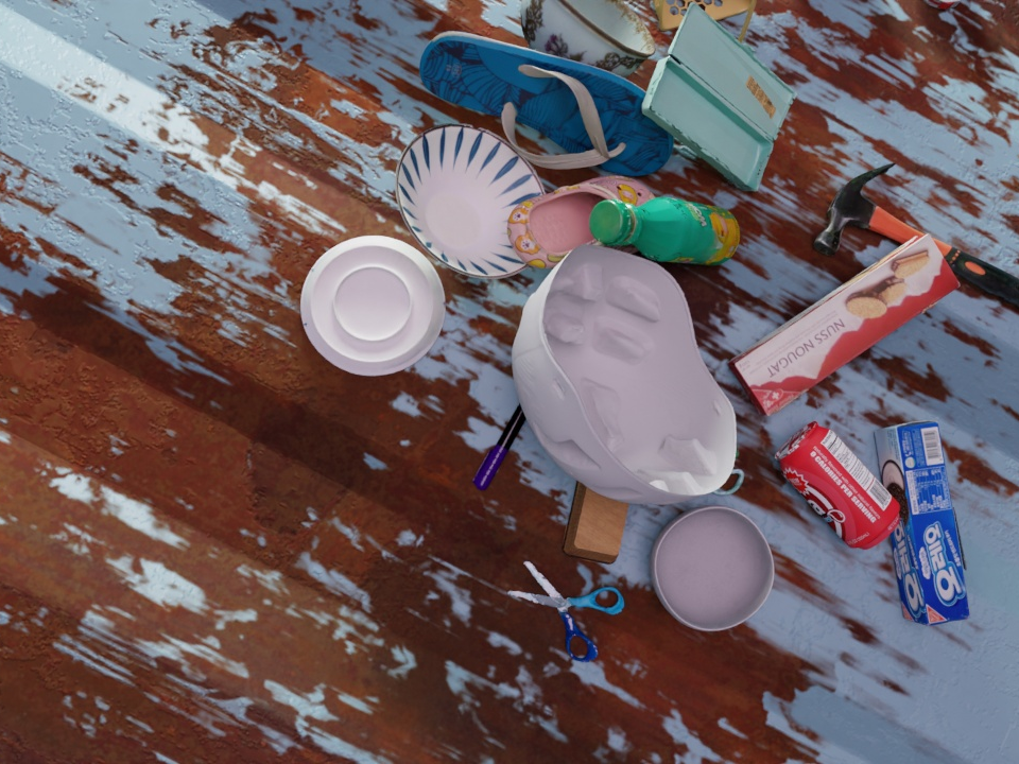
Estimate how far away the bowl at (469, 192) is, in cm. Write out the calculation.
Edges: (469, 125), (469, 275)
Real span across the line of sight ≈ 16.3 cm
Span in the image = 275 - 125 = 150 px
Focal length ≈ 970 px
Depth = focal length × real span / span in the image = 970 × 16.3 / 150 = 105.4 cm
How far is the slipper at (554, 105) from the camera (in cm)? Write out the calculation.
Edges: (428, 43), (672, 150)
Real span across the line of sight ≈ 28.6 cm
Span in the image = √((672 - 428)² + (150 - 43)²) = 266 px
Depth = focal length × real span / span in the image = 970 × 28.6 / 266 = 104.3 cm
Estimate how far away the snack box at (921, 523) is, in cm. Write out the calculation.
Edges: (907, 423), (938, 624)
Real span across the line of sight ≈ 23.2 cm
Span in the image = √((938 - 907)² + (624 - 423)²) = 203 px
Depth = focal length × real span / span in the image = 970 × 23.2 / 203 = 110.9 cm
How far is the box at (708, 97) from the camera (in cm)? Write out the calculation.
Edges: (658, 60), (773, 148)
Real span across the line of sight ≈ 16.3 cm
Span in the image = √((773 - 658)² + (148 - 60)²) = 145 px
Depth = focal length × real span / span in the image = 970 × 16.3 / 145 = 109.0 cm
